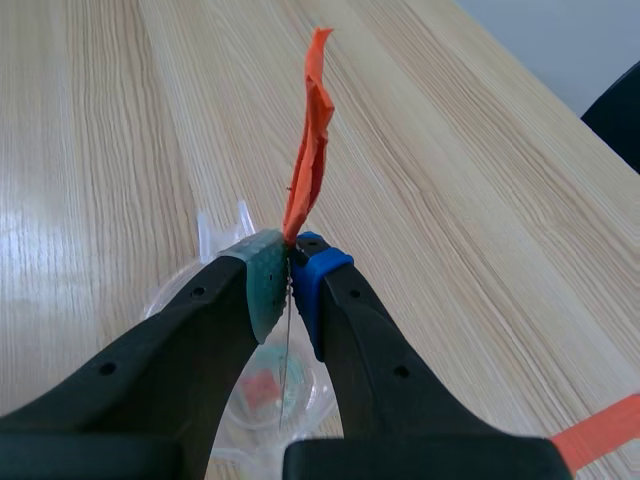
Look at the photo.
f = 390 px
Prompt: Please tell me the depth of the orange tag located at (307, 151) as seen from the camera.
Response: Roughly 10.9 cm.

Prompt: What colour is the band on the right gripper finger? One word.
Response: Blue

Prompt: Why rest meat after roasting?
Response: Resting lets the juices settle back through the meat, so less is lost when it is carved.

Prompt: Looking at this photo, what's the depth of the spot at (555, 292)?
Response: Roughly 30.1 cm.

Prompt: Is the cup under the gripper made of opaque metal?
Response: No, the cup under the gripper is clear and see-through.

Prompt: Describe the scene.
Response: A black two-fingered gripper with coloured wrappings on its tips is pinching a thin, crumpled orange strip. Below it, a clear container sits on a light wood-grain table. A flat reddish-orange strip lies at the lower right, and a dark object is partly visible at the upper right.

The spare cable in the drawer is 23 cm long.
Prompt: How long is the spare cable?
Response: 23 cm

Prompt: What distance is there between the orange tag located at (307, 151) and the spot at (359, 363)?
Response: Roughly 6.2 cm.

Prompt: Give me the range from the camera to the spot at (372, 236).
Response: Roughly 31.4 cm.

